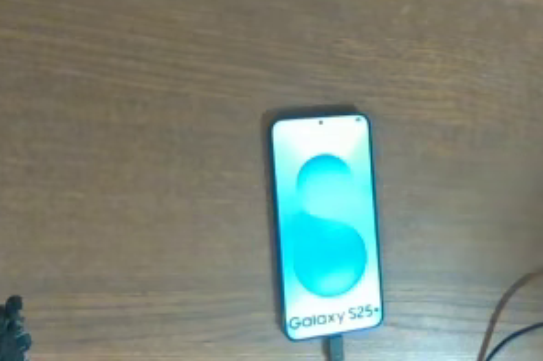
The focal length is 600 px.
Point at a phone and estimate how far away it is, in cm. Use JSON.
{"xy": [320, 143], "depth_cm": 42.7}
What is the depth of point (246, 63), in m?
0.425
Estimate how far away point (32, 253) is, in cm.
38.0
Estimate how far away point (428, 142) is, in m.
0.465
